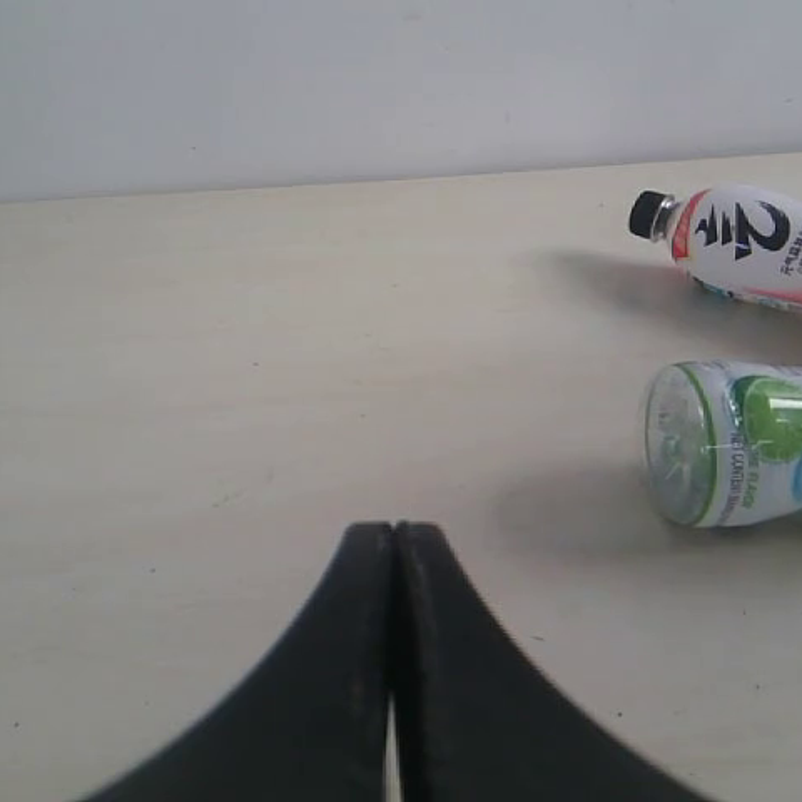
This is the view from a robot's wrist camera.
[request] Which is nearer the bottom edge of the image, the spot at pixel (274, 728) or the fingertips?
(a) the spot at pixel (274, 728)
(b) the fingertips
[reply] a
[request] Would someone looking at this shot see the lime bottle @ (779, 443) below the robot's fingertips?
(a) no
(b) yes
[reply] a
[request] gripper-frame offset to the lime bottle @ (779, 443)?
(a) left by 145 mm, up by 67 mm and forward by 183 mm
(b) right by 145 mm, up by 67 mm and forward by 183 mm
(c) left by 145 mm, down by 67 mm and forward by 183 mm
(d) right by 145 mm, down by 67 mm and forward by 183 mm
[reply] d
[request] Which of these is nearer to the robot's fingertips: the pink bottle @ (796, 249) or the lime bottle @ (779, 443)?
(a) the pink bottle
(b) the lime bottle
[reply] b
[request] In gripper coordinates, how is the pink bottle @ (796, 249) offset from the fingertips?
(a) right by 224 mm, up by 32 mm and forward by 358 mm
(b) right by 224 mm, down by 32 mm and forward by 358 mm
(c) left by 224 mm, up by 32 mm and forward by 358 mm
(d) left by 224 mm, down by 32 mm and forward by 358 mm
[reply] b
